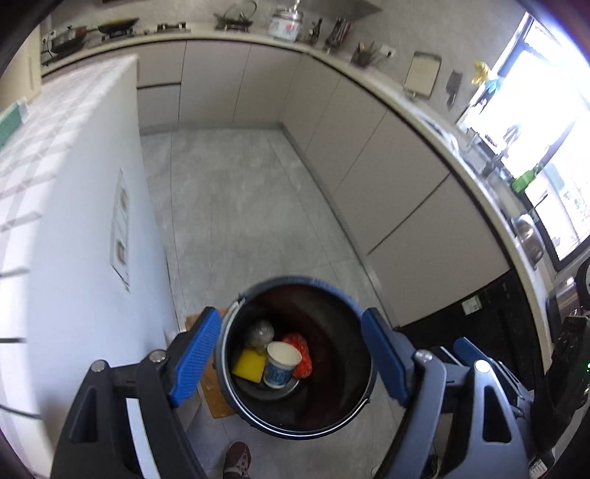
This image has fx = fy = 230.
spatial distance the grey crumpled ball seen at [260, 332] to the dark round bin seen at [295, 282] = 17.0 centimetres
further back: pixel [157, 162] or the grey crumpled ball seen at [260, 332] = pixel [157, 162]
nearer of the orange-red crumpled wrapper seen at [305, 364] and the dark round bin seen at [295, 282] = the dark round bin
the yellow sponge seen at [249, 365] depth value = 45.0 centimetres
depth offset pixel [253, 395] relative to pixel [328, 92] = -74.2 centimetres
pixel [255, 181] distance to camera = 140.4 centimetres
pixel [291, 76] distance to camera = 133.6 centimetres
